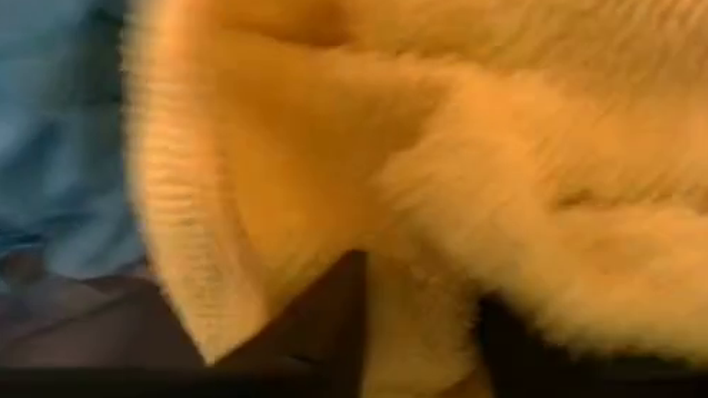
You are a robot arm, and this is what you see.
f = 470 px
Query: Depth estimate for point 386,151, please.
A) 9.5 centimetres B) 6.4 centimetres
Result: A
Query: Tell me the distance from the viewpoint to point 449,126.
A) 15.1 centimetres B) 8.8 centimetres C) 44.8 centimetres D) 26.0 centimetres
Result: B
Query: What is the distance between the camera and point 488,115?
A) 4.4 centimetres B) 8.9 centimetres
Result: B
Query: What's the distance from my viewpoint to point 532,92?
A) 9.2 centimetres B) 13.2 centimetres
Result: A
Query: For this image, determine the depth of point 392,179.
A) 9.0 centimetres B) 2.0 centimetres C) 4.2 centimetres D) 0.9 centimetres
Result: A
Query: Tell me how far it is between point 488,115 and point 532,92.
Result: 1.2 centimetres
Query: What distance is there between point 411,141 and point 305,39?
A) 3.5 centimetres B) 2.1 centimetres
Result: A
